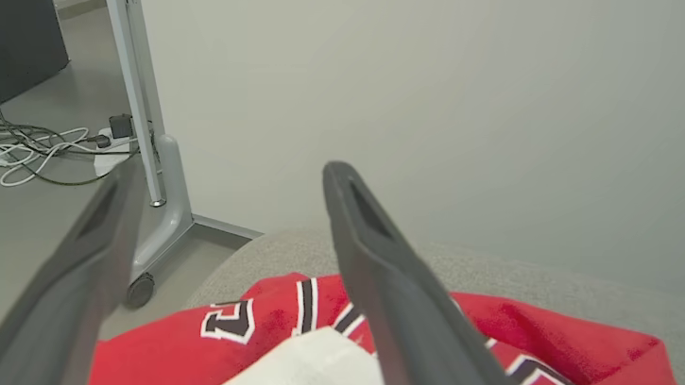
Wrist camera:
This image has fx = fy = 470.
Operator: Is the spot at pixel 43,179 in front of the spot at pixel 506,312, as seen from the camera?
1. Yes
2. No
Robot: 2
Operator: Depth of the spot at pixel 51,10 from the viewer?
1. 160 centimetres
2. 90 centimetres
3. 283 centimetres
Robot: 1
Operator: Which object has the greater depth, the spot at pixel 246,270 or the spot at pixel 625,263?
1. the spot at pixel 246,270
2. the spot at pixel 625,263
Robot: 2
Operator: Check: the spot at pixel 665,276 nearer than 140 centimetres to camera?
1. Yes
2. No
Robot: 1
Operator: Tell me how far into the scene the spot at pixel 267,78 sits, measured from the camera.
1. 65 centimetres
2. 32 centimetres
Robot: 1
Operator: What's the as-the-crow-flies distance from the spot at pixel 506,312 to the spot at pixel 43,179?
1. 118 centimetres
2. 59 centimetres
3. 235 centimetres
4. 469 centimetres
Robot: 1
